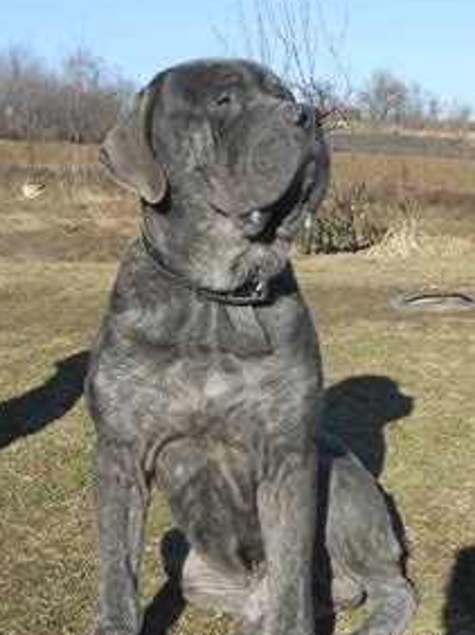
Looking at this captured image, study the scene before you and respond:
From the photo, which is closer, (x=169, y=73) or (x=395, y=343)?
(x=169, y=73)

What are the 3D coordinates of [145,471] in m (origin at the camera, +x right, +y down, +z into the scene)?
(-0.24, 0.41, 3.01)

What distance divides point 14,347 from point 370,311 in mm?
2811

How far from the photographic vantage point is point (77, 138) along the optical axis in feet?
102

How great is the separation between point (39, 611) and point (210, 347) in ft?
4.11

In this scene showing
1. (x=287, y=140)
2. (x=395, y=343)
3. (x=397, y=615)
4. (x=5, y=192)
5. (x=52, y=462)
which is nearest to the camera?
(x=287, y=140)

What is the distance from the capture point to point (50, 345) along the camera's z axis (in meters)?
7.79

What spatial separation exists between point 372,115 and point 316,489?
26.2 meters

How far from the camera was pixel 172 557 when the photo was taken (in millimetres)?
4008

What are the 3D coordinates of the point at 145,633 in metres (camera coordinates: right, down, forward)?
(-0.28, 0.97, 3.43)

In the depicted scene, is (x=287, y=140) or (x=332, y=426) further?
(x=332, y=426)

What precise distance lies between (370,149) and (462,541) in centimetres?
3148

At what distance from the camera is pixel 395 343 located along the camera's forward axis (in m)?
7.40

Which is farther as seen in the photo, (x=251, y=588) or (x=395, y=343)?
(x=395, y=343)

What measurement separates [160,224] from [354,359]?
14.0ft

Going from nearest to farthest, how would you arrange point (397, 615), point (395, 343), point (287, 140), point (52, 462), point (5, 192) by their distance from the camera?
point (287, 140)
point (397, 615)
point (52, 462)
point (395, 343)
point (5, 192)

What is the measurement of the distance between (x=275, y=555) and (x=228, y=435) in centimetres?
35

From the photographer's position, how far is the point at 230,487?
3.02 m

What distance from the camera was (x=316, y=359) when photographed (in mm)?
2990

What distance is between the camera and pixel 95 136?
102 feet

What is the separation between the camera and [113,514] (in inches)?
117

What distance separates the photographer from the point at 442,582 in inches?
145

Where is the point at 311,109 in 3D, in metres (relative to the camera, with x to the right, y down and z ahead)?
(0.18, -0.51, 2.72)
